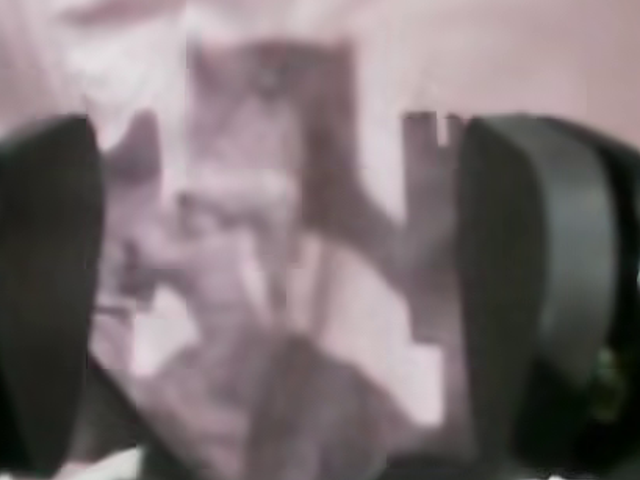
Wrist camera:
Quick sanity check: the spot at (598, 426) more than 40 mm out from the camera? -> yes
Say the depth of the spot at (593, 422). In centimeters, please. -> 8.6 cm from the camera.
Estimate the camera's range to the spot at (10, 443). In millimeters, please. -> Looks like 91 mm.
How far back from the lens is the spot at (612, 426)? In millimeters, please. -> Estimated at 86 mm.
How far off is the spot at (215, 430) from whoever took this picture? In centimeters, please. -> 18.8 cm, roughly.
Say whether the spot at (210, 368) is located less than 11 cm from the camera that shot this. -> no
